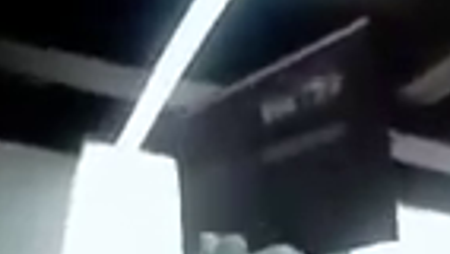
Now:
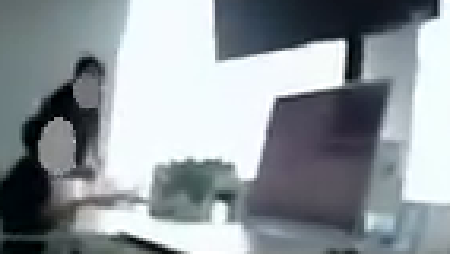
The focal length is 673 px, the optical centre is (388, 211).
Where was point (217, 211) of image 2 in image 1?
out of view
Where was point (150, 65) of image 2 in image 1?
out of view
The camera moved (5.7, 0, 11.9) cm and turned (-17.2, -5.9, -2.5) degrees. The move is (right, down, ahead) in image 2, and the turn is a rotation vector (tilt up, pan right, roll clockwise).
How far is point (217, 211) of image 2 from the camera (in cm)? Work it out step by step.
Match in image 1: out of view, so can't triangulate
Depth ≈ 302.2 cm
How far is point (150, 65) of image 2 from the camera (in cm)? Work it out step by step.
Match in image 1: out of view, so can't triangulate
Depth ≈ 463.1 cm
